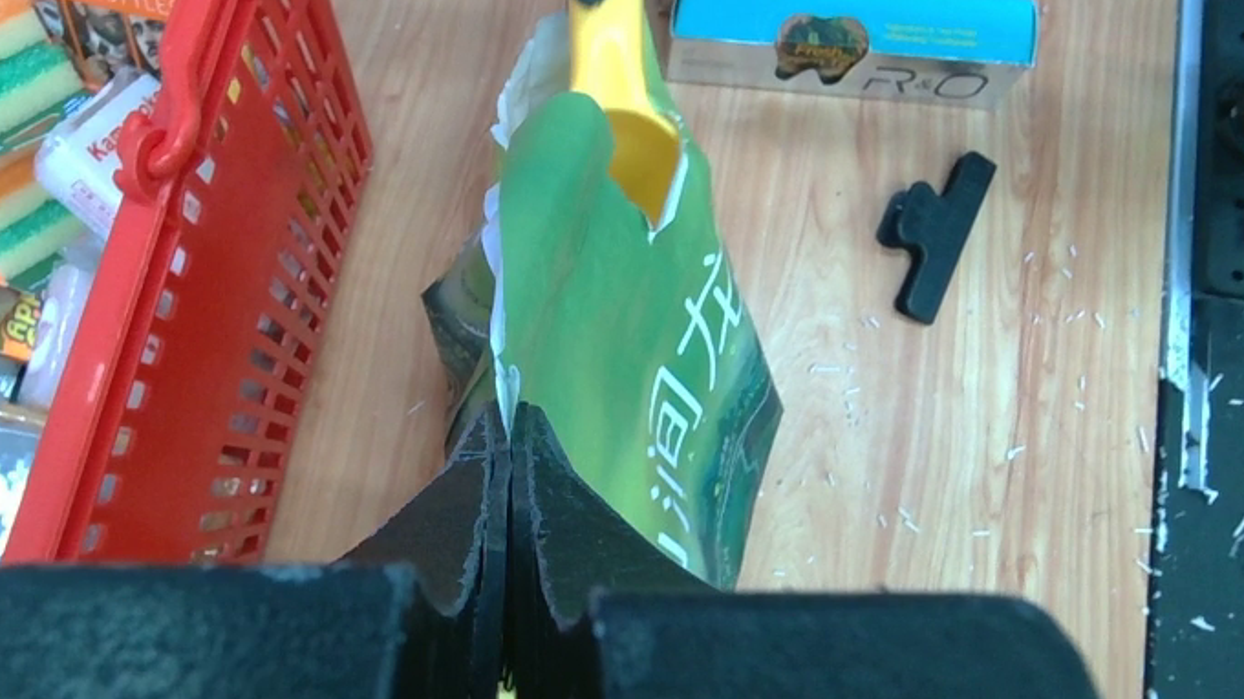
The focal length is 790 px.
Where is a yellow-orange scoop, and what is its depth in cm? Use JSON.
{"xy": [602, 26], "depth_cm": 22.8}
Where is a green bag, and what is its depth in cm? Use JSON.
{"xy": [586, 306], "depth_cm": 18.3}
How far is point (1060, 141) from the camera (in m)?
0.444
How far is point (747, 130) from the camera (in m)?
0.463
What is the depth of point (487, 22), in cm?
49.6
